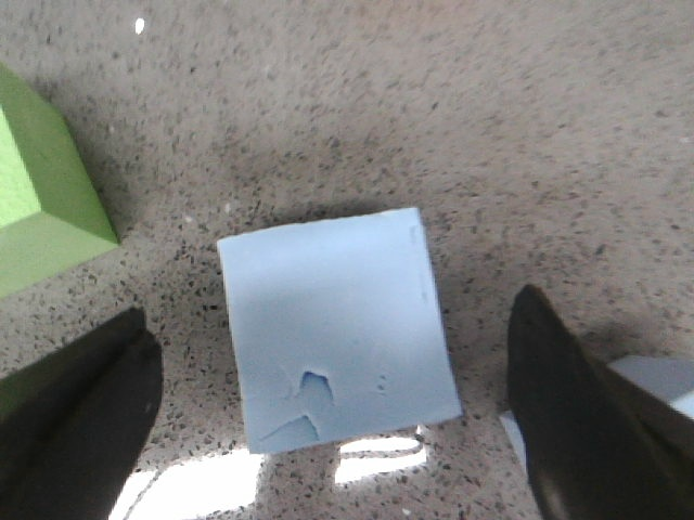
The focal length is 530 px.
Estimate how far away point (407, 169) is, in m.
0.219
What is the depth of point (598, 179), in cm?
22.4
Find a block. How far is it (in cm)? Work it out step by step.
Position in the image: (338, 336)
Opposite edges: (316, 222), (356, 434)
Span in the image = √((356 - 316)² + (434 - 222)²) = 216 px
Physical span ≈ 5.9 cm
Depth = focal length × physical span / span in the image = 530 × 5.9 / 216 = 14.5 cm
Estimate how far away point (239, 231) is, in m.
0.209
